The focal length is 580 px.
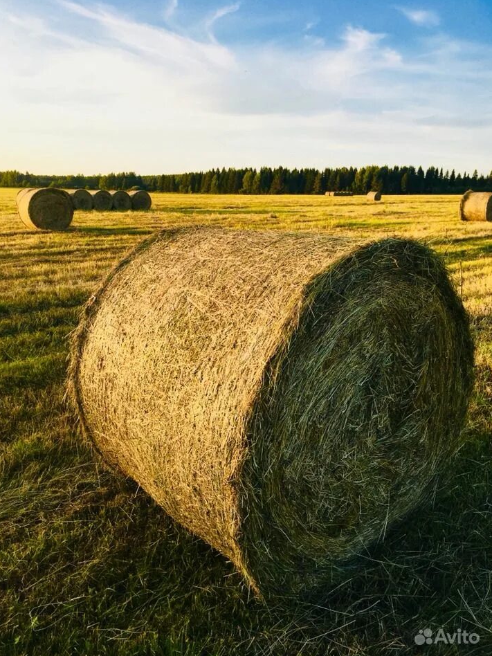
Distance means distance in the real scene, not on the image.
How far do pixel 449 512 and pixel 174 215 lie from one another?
23764 millimetres

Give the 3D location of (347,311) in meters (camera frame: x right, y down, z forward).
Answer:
(0.57, -0.09, 3.26)

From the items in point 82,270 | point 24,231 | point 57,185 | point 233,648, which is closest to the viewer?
point 233,648

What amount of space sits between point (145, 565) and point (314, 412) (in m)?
1.36

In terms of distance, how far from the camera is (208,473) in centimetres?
309

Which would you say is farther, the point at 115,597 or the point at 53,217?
the point at 53,217

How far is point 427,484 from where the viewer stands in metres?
4.12

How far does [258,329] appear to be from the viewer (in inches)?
121

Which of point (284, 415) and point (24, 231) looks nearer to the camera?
point (284, 415)

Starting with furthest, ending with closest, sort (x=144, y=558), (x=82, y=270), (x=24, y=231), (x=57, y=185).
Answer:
(x=57, y=185), (x=24, y=231), (x=82, y=270), (x=144, y=558)

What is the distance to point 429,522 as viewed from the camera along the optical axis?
405cm

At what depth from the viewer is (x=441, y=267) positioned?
380 cm

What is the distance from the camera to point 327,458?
339 cm

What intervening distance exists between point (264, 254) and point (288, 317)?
0.68 meters

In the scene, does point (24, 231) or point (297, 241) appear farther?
point (24, 231)

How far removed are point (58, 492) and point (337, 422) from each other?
209cm

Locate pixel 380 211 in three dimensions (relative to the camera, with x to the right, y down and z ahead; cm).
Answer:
(708, -612, 3057)

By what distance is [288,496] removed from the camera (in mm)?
3221

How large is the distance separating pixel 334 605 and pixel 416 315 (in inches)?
71.3

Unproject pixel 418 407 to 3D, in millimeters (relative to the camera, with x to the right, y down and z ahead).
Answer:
(1151, 534, 3890)

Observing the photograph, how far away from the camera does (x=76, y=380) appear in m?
4.27

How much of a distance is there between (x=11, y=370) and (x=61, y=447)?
163cm

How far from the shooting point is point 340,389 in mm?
3355
